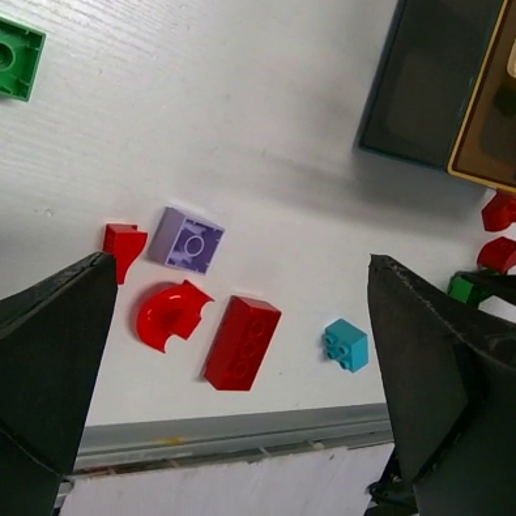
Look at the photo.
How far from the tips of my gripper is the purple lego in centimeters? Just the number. 16.0
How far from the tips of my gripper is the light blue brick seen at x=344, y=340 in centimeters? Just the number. 31.0
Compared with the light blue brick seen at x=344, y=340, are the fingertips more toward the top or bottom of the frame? top
